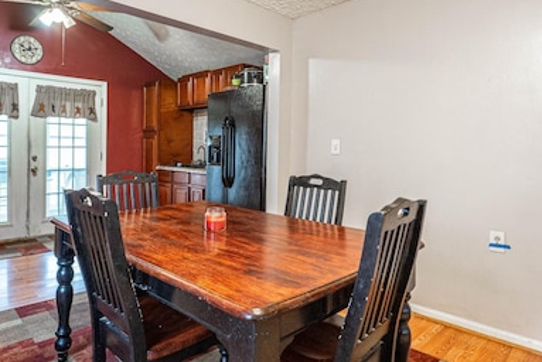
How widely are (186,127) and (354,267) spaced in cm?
473

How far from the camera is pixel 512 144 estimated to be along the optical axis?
2306mm

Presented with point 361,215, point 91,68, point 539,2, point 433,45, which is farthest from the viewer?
point 91,68

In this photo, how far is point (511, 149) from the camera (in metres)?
2.31

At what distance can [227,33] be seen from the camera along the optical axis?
2882 mm

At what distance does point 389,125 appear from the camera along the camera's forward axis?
9.22 ft

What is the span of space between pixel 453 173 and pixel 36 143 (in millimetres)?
4720

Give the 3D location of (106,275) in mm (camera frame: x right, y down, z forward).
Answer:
(-589, 331, 1361)

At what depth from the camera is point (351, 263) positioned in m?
1.38

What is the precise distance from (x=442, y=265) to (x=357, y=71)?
1.55m

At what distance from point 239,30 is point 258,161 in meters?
1.21

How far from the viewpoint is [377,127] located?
288 centimetres

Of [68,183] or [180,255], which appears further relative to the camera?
[68,183]

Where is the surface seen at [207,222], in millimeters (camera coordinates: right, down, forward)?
(-313, 196, 1849)

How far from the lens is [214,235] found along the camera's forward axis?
1752mm

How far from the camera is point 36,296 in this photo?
2937 mm

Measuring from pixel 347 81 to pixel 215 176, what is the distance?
1820 millimetres

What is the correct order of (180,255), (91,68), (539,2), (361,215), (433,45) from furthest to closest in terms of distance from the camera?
(91,68), (361,215), (433,45), (539,2), (180,255)

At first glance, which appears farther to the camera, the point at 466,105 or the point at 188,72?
the point at 188,72

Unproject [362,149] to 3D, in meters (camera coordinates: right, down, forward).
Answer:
(0.72, -0.26, 2.97)

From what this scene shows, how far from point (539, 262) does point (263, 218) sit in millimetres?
1622

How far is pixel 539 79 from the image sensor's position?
86.0 inches

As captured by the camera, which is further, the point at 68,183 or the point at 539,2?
the point at 68,183
